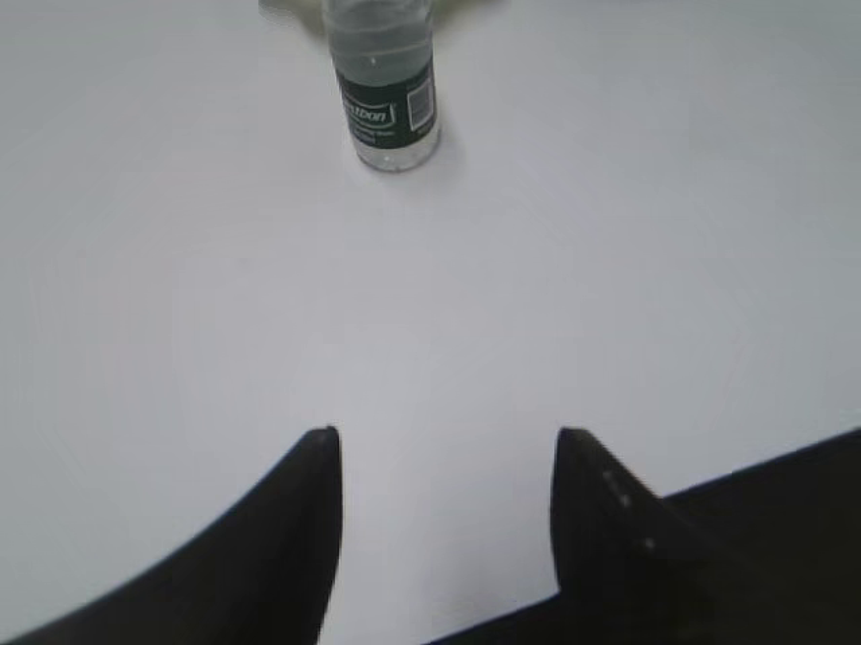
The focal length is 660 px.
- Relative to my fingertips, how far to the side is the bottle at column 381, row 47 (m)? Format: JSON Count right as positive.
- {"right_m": -0.030}
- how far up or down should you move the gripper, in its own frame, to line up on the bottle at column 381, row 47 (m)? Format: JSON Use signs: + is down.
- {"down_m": -0.071}
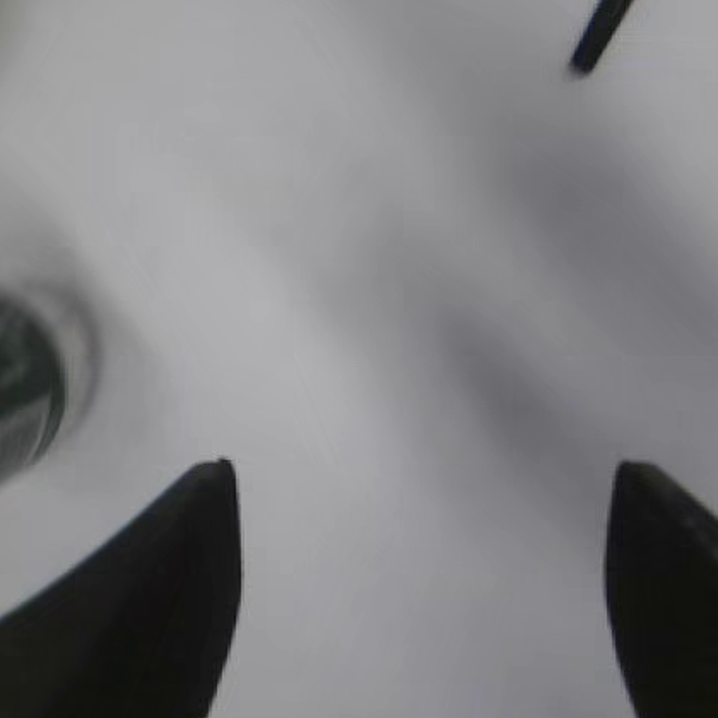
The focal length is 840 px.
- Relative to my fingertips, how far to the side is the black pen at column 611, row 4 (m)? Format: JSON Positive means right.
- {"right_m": 0.061}
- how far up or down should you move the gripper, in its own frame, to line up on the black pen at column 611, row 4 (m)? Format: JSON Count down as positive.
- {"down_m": -0.064}
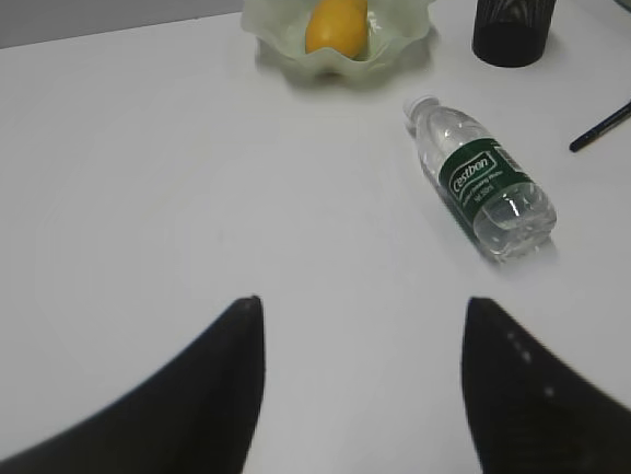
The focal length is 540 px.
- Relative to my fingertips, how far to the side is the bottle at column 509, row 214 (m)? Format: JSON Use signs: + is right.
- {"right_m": 0.112}
